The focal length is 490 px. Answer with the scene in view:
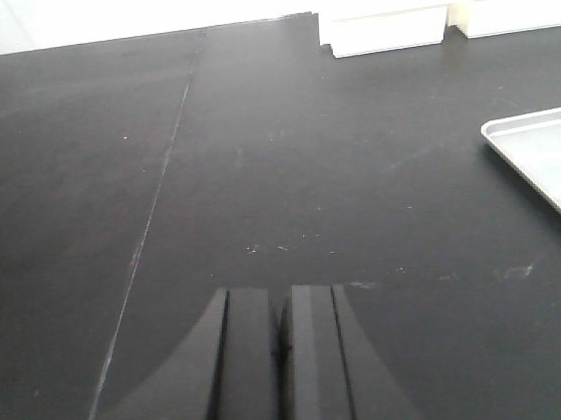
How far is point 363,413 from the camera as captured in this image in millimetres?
73

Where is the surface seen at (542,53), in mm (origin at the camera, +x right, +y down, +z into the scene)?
(276, -166, 516)

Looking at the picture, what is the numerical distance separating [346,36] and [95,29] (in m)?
0.416

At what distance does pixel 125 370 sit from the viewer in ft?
0.872

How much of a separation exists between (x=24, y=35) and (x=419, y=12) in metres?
0.591

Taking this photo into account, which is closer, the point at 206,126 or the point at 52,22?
the point at 206,126

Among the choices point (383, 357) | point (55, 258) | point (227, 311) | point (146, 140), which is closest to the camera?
point (227, 311)

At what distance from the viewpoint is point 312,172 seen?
39.3 cm

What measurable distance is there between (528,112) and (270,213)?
24.5 centimetres

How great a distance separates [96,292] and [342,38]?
0.401 meters

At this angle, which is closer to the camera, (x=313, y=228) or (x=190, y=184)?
(x=313, y=228)

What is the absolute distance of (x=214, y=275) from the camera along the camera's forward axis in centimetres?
31.4

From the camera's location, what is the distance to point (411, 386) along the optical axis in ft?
0.779

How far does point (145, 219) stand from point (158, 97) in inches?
9.34

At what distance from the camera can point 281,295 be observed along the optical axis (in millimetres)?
294

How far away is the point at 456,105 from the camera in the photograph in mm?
449

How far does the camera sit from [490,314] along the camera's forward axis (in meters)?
0.264

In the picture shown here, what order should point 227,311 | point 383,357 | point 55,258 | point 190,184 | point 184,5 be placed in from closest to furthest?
point 227,311
point 383,357
point 55,258
point 190,184
point 184,5

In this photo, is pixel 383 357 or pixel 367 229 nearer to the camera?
pixel 383 357

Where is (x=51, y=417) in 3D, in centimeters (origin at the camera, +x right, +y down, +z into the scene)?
(-11.5, 10.4, 24.9)

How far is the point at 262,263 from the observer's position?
0.317 m

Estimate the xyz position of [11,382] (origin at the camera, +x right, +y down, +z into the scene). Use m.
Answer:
(-0.146, 0.094, 0.269)

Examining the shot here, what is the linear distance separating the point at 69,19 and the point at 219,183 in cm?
51.3
